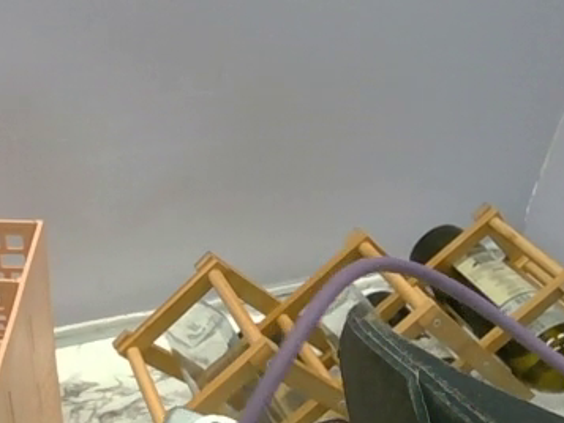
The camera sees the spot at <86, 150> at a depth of 72.8 cm.
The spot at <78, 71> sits 67.7 cm from the camera.
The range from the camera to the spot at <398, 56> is 85.4 cm.
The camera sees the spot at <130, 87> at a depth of 71.3 cm.
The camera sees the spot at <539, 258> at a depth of 68.5 cm.
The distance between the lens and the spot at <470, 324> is 72.4 cm.
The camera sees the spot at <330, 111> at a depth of 85.1 cm.
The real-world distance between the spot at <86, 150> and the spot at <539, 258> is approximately 46.8 cm.
